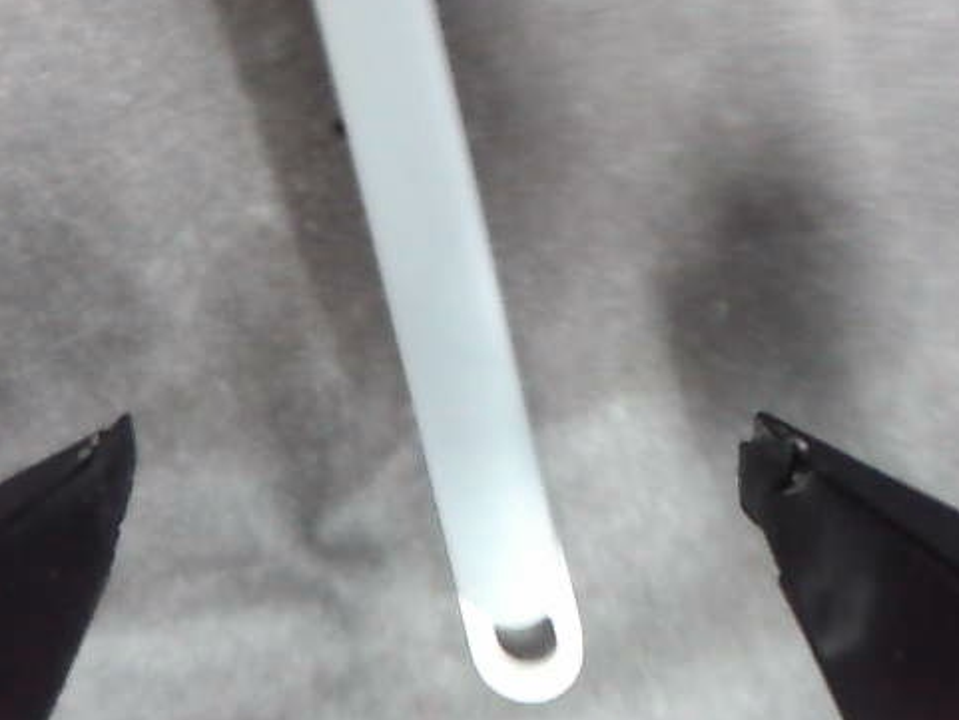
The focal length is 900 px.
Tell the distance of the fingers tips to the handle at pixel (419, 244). approximately 3.4 cm
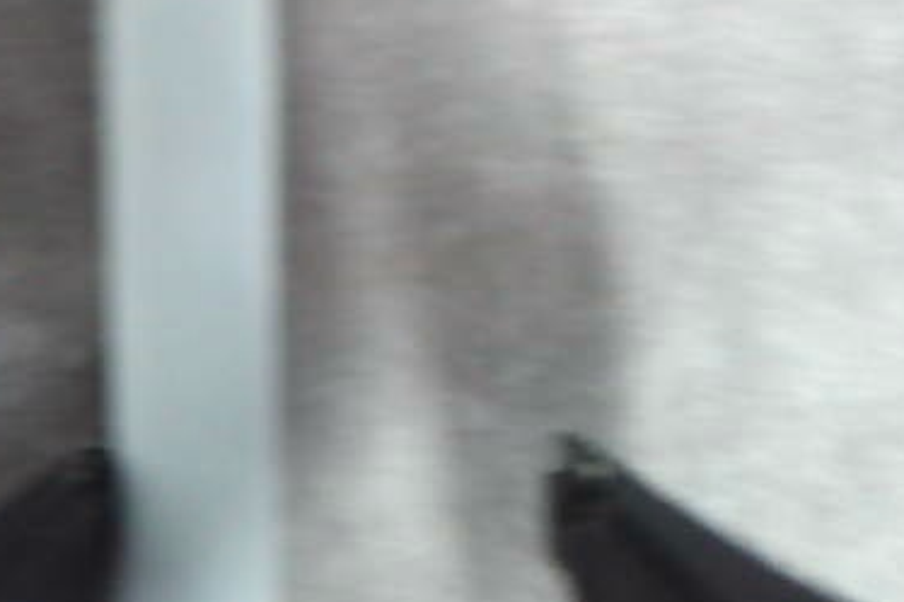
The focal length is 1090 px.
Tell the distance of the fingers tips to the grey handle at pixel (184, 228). approximately 3.7 cm
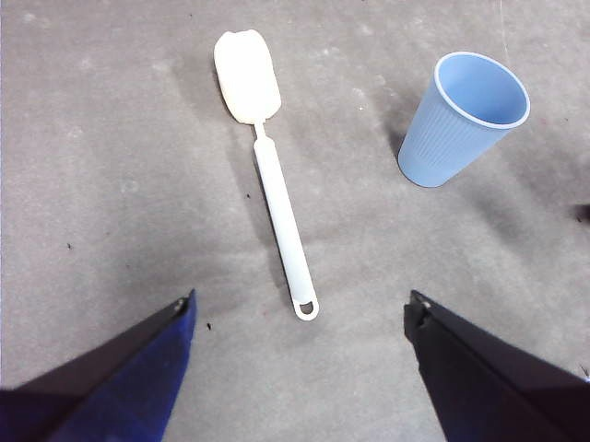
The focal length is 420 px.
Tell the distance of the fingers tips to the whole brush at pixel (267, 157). approximately 25.4 cm
